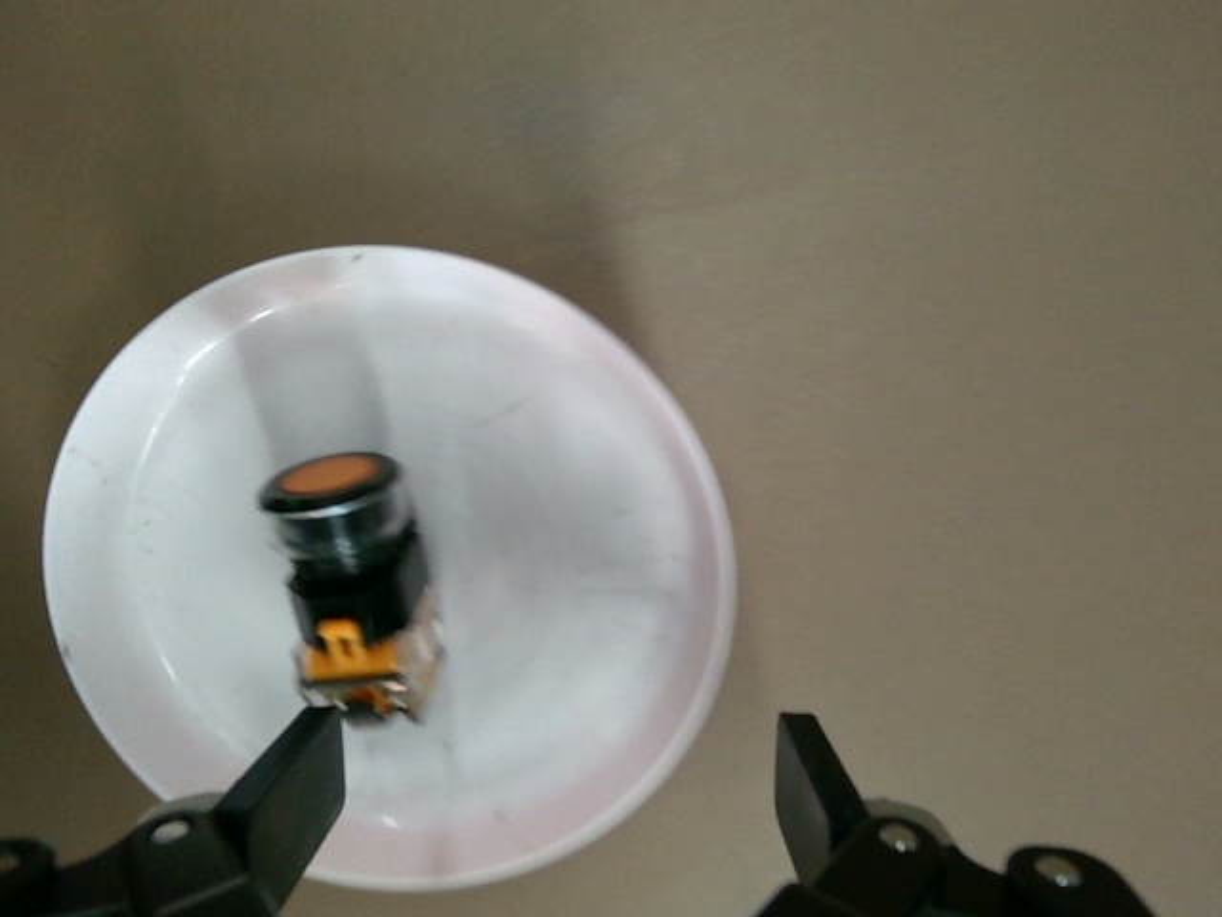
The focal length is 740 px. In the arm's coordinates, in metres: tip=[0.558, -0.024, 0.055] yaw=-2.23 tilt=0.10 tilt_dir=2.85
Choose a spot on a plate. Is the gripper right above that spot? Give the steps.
Plate: at (573, 574)
Going straight down, the gripper lands at: (570, 618)
Offset right in the picture ≈ 0.001 m
Offset up in the picture ≈ 0.015 m
Picture right, in the arm's axes = (cos(yaw), sin(yaw)) = (cos(-2.23), sin(-2.23)) = (-0.612, -0.790)
Picture up, in the arm's axes = (-sin(yaw), cos(yaw)) = (0.790, -0.612)
Move = offset right · picture right + offset up · picture up = 0.001 · (-0.612, -0.790) + 0.015 · (0.790, -0.612) = (0.011, -0.010) m
Goal = tip + move = (0.558, -0.024) + (0.011, -0.010) = (0.569, -0.034) m
Distance to move = √(0.011² + (-0.010)²) = 0.015 m
Lined up (within 0.02 m)? 0.015 < 0.02, so yes
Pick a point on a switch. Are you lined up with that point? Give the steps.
Switch: at (344, 574)
Going straight down, the gripper lands at: (570, 618)
Offset right in the picture ≈ -0.055 m
Offset up in the picture ≈ 0.028 m
Picture right, in the arm's axes = (cos(yaw), sin(yaw)) = (cos(-2.23), sin(-2.23)) = (-0.612, -0.790)
Picture up, in the arm's axes = (-sin(yaw), cos(yaw)) = (0.790, -0.612)
Move = offset right · picture right + offset up · picture up = -0.055 · (-0.612, -0.790) + 0.028 · (0.790, -0.612) = (0.056, 0.026) m
Goal = tip + move = (0.558, -0.024) + (0.056, 0.026) = (0.614, 0.002) m
Distance to move = √(0.056² + 0.026²) = 0.062 m
Lined up (within 0.02 m)? 0.062 ≥ 0.02, so no
